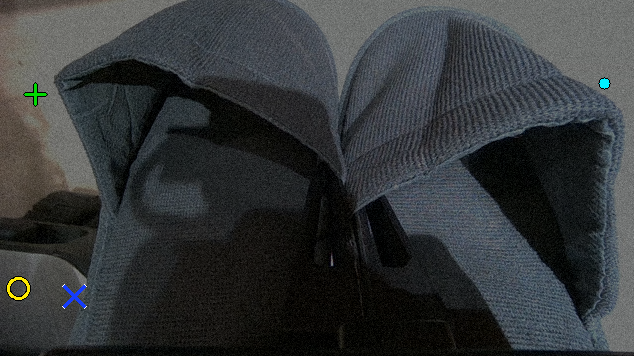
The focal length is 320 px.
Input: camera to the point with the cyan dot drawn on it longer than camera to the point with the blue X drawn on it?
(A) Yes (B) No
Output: (A)
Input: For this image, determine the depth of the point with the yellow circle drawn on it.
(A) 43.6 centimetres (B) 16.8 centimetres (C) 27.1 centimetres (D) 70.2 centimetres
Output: (C)
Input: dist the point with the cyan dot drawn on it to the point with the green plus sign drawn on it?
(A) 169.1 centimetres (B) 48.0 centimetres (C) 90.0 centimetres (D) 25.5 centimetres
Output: (C)
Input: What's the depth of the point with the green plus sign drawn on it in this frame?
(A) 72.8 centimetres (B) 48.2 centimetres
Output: (B)
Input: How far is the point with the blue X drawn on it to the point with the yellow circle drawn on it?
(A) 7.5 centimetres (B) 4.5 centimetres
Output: (B)
